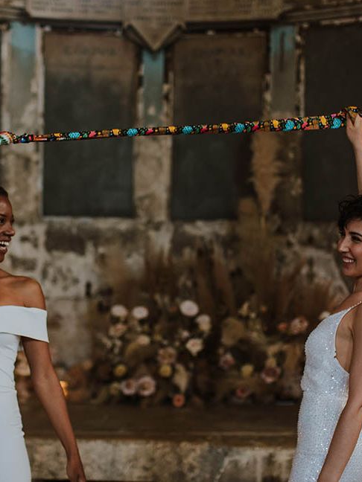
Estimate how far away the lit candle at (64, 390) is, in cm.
539.1
